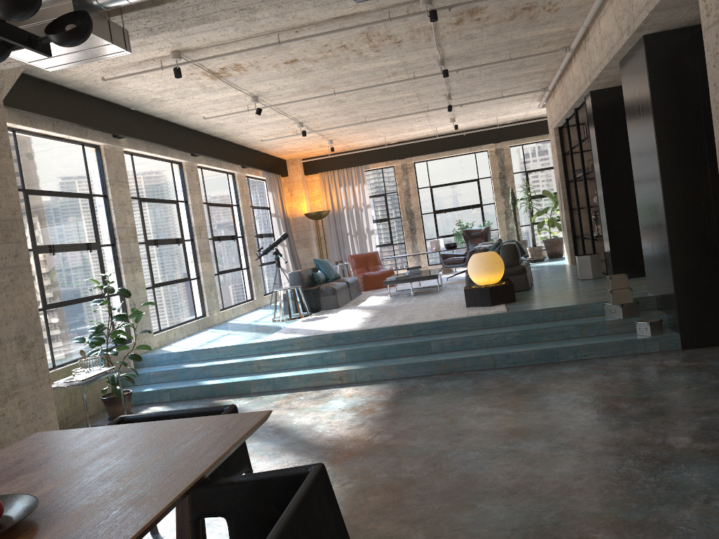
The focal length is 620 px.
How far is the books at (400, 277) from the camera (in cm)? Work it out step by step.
Endpoints: (388, 278), (409, 276)
Real size ≈ 35.8 cm
Size in the image = √((409 - 388)² + (278 - 276)²) = 21 px
Depth = focal length · real size / size in the image = 620 · 35.8 / 21 = 1057.0 cm
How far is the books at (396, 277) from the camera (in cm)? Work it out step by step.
Endpoints: (386, 279), (409, 276)
Real size ≈ 39.0 cm
Size in the image = √((409 - 386)² + (279 - 276)²) = 23 px
Depth = focal length · real size / size in the image = 620 · 39.0 / 23 = 1051.3 cm
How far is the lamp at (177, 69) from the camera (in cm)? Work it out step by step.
Endpoints: (174, 50), (180, 78)
Real size ≈ 28.7 cm
Size in the image = √((180 - 174)² + (78 - 50)²) = 29 px
Depth = focal length · real size / size in the image = 620 · 28.7 / 29 = 613.6 cm
